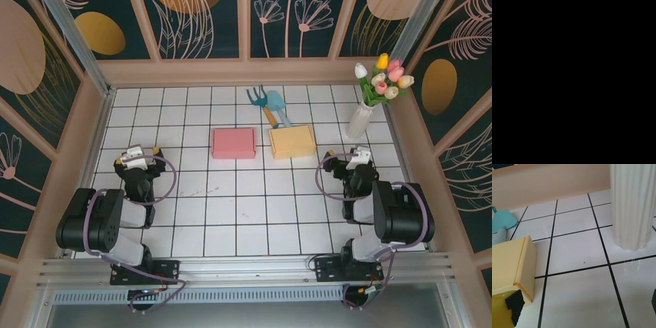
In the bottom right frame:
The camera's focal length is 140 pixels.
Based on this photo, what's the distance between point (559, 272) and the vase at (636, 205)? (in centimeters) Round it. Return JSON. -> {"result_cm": 14}
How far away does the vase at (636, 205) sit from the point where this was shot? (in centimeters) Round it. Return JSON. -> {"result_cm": 16}
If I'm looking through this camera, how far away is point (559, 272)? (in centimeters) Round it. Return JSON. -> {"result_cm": 21}
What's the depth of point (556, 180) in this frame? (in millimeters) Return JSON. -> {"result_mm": 435}
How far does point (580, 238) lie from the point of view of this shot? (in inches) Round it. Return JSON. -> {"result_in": 10}
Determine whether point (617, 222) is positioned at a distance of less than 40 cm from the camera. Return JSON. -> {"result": true}
